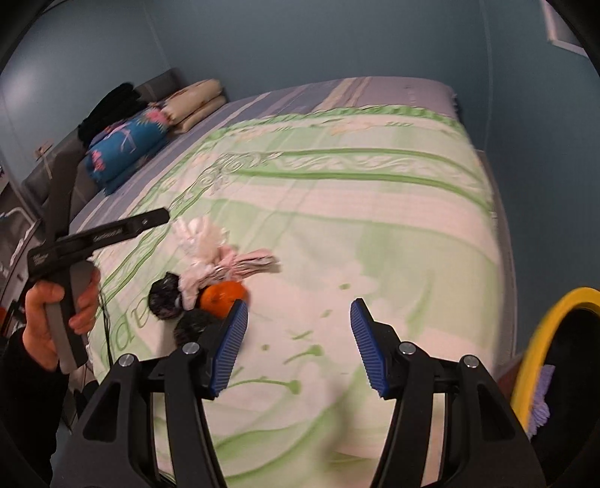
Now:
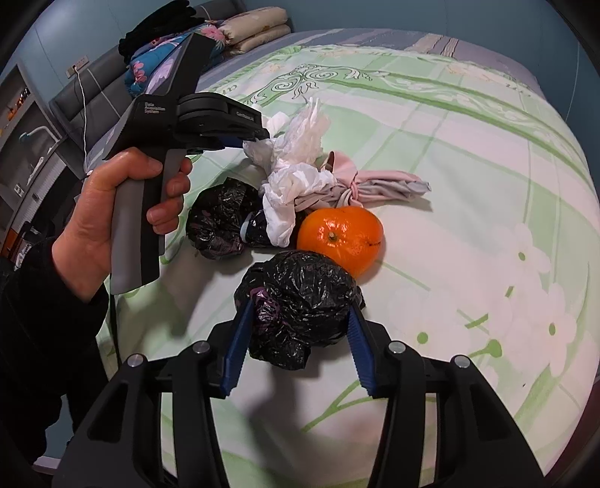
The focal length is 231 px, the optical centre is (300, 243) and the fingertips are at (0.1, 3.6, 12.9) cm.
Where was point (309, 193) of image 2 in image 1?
[203, 278]
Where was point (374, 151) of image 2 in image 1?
[253, 235]
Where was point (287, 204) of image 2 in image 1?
[190, 287]
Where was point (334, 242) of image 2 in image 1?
[215, 303]
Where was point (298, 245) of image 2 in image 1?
[201, 306]
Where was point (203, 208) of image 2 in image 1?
[154, 293]
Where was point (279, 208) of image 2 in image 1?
[186, 290]
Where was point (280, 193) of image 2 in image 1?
[184, 282]
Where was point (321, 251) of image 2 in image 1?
[209, 308]
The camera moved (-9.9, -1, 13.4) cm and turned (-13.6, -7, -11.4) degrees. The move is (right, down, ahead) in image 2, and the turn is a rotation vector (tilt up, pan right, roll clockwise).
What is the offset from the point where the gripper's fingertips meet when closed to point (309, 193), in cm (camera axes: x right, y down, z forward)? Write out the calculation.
Same point in image 1: (203, 278)
Lens distortion: too large to triangulate
Depth ≈ 15.9 cm
Right of the camera ≈ 0.6 cm
Down from the camera ≈ -3.6 cm
From the fingertips = (right, down, depth) − fingertips = (0.6, -3.6, 15.9) − (0.1, 3.6, 12.9) = (0.5, -7.2, 3.0) cm
Between the fingers? no
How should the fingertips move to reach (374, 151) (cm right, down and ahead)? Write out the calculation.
Same point in image 1: (253, 235)
Lens distortion: too large to triangulate
Depth ≈ 22.7 cm
Right of the camera ≈ 8.1 cm
Down from the camera ≈ -10.0 cm
From the fingertips = (right, down, depth) − fingertips = (8.1, -10.0, 22.7) − (0.1, 3.6, 12.9) = (8.0, -13.6, 9.8) cm
Between the fingers? no
